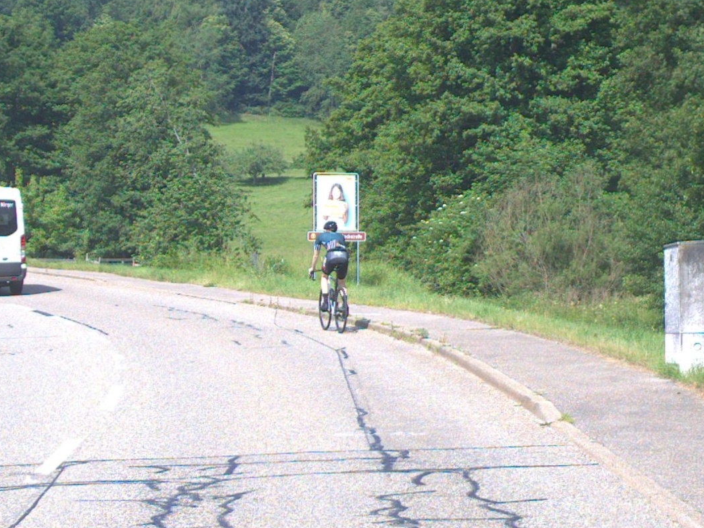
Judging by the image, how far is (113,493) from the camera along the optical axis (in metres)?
13.9

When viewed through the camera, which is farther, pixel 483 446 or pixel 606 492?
pixel 483 446

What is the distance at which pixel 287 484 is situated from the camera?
14.1 m

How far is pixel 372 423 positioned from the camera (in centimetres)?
1803

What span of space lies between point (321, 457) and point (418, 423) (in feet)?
7.73

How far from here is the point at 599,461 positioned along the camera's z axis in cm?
1488

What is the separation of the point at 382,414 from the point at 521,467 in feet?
14.5

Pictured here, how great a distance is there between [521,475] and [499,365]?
950 cm

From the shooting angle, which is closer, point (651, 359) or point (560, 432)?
point (560, 432)

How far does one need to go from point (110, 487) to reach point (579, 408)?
5203 millimetres

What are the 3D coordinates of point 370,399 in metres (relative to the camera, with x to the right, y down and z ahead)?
(0.16, 1.22, 20.60)

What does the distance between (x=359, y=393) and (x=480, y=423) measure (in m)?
3.73

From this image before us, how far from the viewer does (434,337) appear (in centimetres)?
3047

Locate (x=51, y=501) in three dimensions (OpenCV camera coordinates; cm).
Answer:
(-179, 141, 1357)

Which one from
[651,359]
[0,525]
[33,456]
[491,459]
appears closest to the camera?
[0,525]

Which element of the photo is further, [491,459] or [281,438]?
[281,438]

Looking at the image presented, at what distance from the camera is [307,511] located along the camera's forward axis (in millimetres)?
12674

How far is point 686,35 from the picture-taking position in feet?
255

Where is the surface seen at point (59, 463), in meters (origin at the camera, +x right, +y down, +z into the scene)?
(-2.04, 1.38, 15.91)

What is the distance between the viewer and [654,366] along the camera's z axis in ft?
72.9

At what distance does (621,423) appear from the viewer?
17063 millimetres

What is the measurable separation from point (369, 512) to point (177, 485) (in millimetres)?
2034

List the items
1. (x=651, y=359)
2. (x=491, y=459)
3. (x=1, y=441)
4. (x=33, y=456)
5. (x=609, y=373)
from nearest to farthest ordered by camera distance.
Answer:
1. (x=491, y=459)
2. (x=33, y=456)
3. (x=1, y=441)
4. (x=609, y=373)
5. (x=651, y=359)
